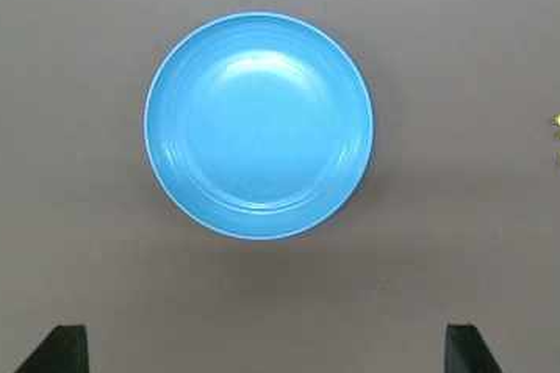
1. In this picture, the blue plate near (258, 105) is left of the gripper or right?
left
2. in gripper-cam coordinates, is the blue plate an up move or a down move?
up
3. Give the along-axis distance from the fingertip plane to the blue plate. Report lengths in mm. Leave out the unit.
381
